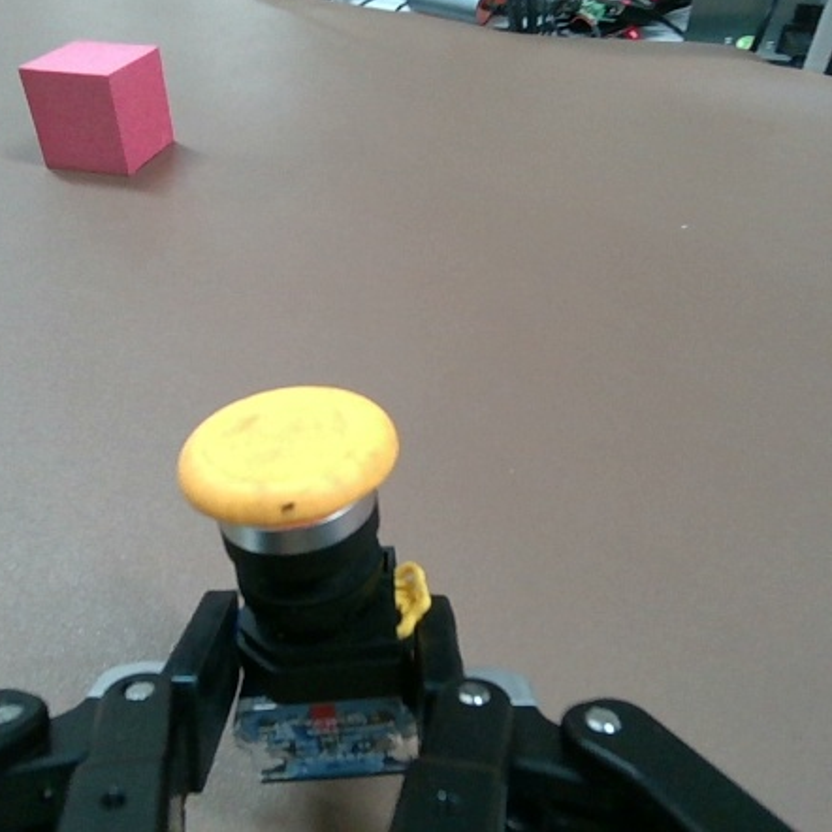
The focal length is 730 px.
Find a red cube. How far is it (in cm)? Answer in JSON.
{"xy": [100, 108], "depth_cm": 41.1}
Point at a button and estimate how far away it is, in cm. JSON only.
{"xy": [290, 450], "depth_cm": 12.4}
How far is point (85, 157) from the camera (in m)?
0.434
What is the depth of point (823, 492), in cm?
23.8
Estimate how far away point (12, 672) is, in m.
0.193
